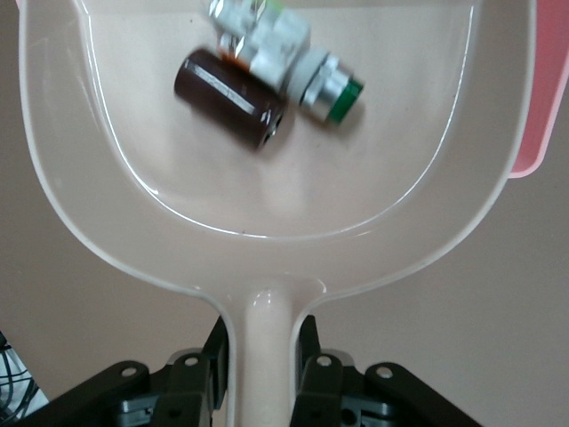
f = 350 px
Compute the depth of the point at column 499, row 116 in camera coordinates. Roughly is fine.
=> approx. 17 cm
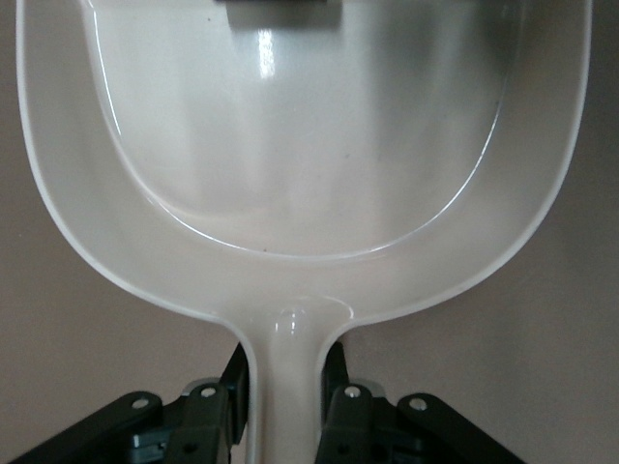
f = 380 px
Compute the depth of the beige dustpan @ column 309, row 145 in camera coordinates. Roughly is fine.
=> approx. 20 cm
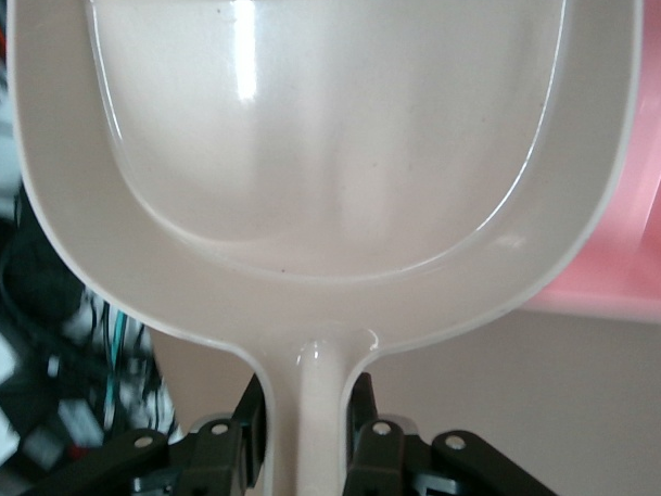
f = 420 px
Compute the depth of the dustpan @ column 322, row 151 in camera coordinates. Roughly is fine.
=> approx. 21 cm
